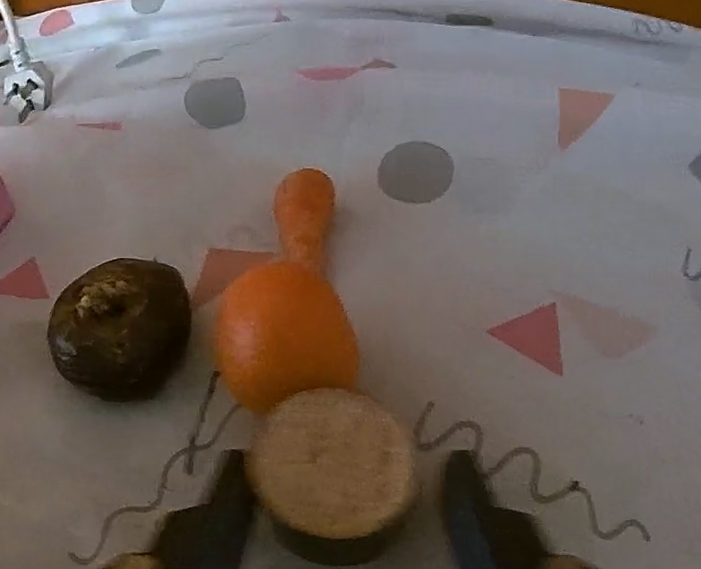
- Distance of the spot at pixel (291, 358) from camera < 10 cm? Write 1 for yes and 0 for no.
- 0
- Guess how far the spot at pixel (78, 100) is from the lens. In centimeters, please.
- Roughly 29.8 cm
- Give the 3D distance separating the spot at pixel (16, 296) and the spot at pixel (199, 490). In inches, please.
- Roughly 4.4 in
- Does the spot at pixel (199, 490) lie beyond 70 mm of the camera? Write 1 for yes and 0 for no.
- 1
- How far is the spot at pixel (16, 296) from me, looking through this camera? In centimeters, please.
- Roughly 17.9 cm
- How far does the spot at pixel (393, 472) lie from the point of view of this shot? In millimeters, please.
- Roughly 103 mm
